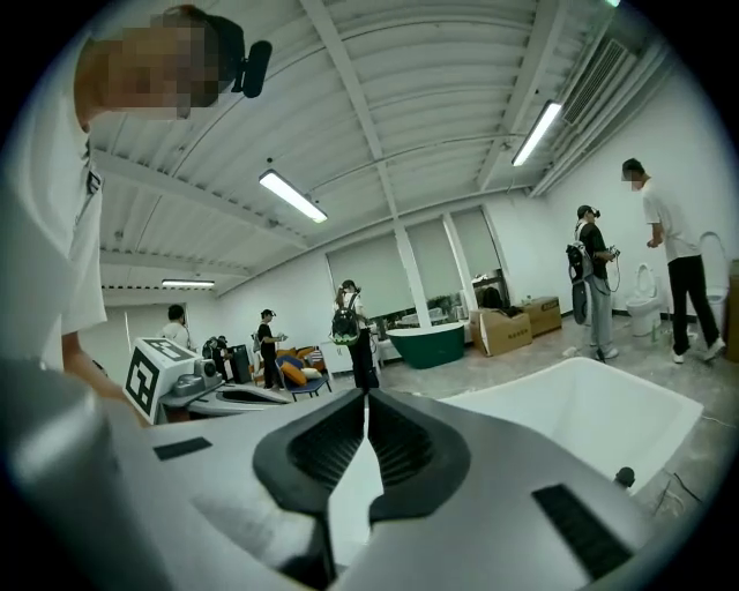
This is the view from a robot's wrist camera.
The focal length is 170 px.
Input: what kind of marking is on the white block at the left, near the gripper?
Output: a blocky black and white marker pattern
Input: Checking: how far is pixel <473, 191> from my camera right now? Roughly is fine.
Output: 252 centimeters
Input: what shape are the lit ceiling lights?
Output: long, thin rectangles
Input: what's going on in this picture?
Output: several people, some wearing headsets and backpacks, are standing around a white room with bathtubs, toilets and cardboard boxes, seen past a gripper.
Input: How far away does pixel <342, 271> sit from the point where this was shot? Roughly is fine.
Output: 349 centimeters
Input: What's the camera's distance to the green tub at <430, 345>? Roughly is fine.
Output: 241 centimeters
